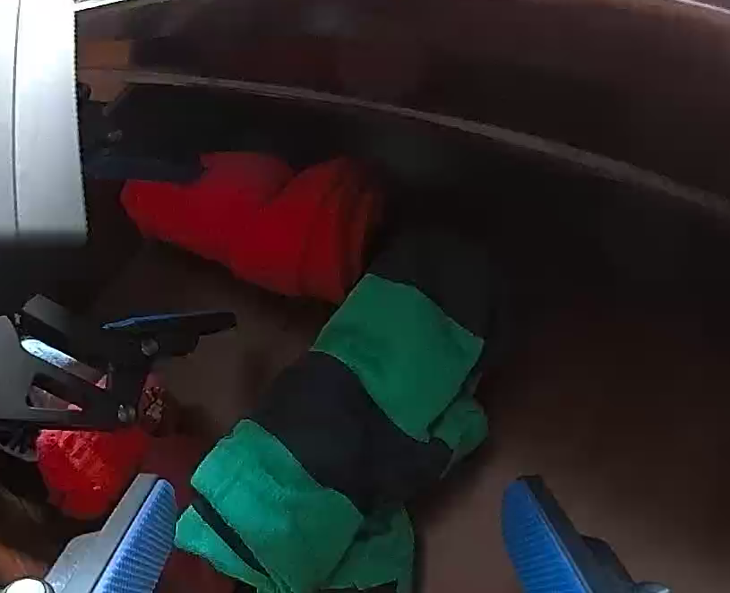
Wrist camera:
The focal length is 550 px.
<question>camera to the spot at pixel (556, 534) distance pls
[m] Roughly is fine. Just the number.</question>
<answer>0.08</answer>
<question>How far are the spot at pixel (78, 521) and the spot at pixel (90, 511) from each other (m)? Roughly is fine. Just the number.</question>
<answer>0.01</answer>
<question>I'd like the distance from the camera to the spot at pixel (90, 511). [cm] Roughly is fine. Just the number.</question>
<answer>19</answer>
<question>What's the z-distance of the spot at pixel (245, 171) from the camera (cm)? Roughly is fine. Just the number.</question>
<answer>24</answer>
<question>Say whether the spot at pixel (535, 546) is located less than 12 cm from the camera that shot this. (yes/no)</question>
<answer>Yes.</answer>
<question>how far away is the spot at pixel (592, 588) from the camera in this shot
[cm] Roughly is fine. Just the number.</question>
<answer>7</answer>
